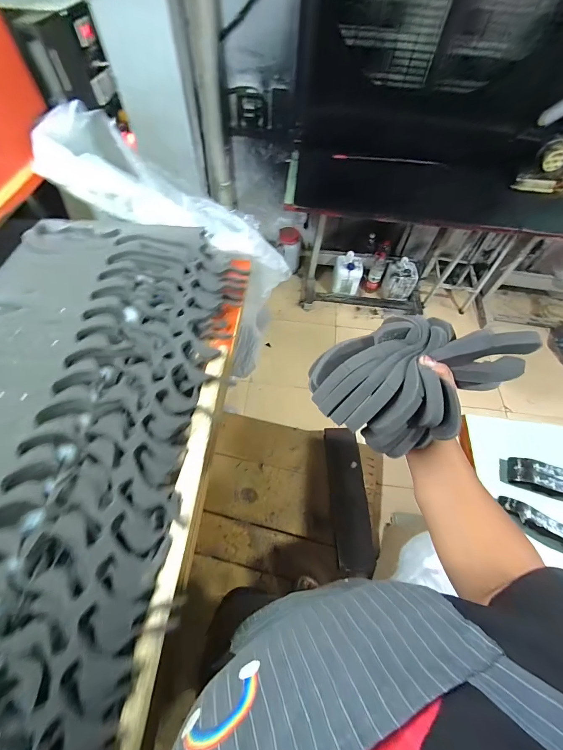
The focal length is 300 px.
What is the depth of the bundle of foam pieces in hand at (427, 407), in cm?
34.3
